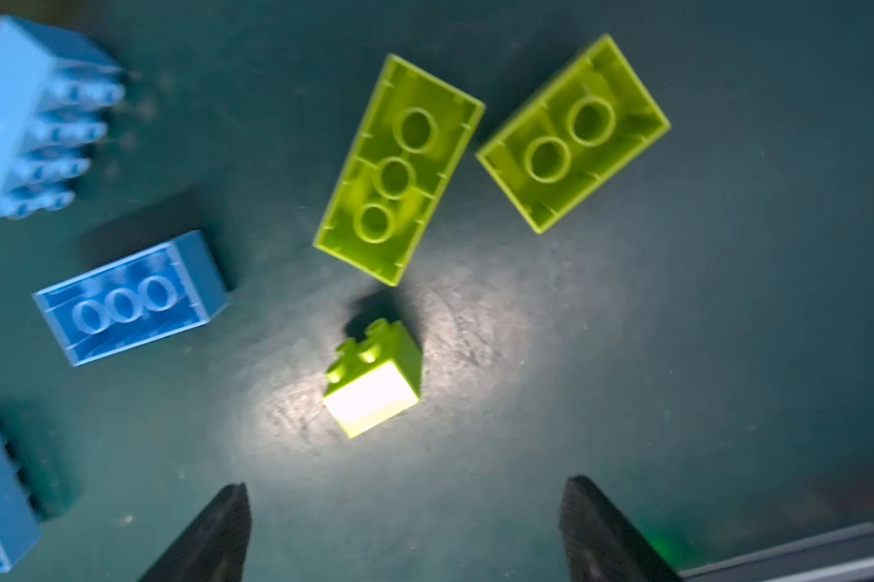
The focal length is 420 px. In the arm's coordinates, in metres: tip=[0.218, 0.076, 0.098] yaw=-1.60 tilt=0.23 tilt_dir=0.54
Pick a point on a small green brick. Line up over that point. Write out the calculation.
Small green brick: at (372, 378)
Where the gripper would land: (405, 370)
Offset right in the image ≈ -0.012 m
Offset up in the image ≈ -0.002 m
Image right, in the arm's axes = (cos(yaw), sin(yaw)) = (cos(-1.60), sin(-1.60)) = (-0.029, -1.000)
Image up, in the arm's axes = (-sin(yaw), cos(yaw)) = (1.000, -0.029)
Move = offset right * image right + offset up * image up = -0.012 * (-0.029, -1.000) + (-0.002) * (1.000, -0.029) = (-0.002, 0.012) m
New position = tip + move = (0.218, 0.076) + (-0.002, 0.012) = (0.216, 0.088) m
Length of the move = sqrt((-0.002)^2 + 0.012^2) = 0.012 m
Lined up before the move (within 0.02 m)? 0.012 < 0.02, so yes
